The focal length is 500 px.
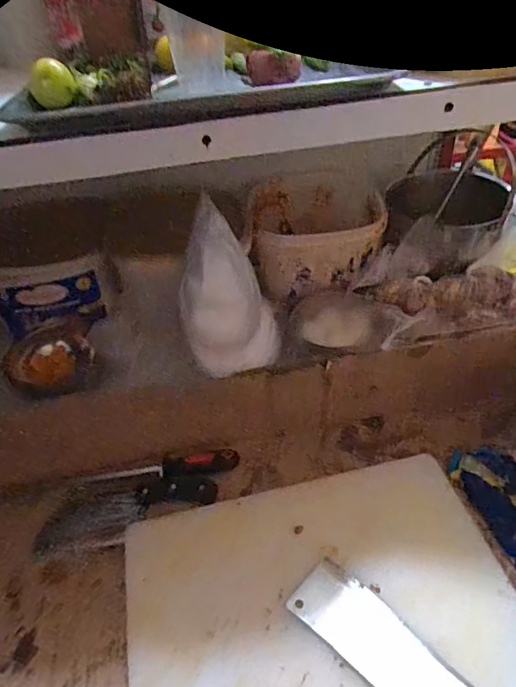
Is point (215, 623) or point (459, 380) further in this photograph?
point (459, 380)

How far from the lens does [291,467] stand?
29.84 inches

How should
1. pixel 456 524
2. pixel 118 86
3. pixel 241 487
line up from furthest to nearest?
1. pixel 241 487
2. pixel 456 524
3. pixel 118 86

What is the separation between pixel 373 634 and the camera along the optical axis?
1.793ft

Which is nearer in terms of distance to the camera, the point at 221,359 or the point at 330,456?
the point at 221,359

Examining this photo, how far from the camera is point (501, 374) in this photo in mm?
764

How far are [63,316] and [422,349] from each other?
0.578 metres

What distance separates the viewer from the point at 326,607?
1.862 feet

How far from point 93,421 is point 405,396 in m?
0.475

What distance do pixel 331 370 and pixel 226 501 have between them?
0.245 meters

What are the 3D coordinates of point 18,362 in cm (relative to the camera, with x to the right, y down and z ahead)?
(-35.2, 2.8, 73.4)

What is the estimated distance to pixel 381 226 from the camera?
786mm

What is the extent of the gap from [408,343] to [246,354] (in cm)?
25.5

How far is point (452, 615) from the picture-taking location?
1.827ft

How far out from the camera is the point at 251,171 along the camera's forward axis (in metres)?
0.848

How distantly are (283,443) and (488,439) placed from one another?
31.4cm

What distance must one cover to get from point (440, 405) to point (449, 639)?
1.078ft

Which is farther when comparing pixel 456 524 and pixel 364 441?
pixel 364 441

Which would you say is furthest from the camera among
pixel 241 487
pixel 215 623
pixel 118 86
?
pixel 241 487

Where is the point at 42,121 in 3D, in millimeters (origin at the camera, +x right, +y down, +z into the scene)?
(-204, -210, 472)

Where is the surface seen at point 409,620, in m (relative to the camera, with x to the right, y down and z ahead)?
(0.169, 0.310, 0.558)

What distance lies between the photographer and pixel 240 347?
2.210ft

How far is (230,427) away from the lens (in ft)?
2.373
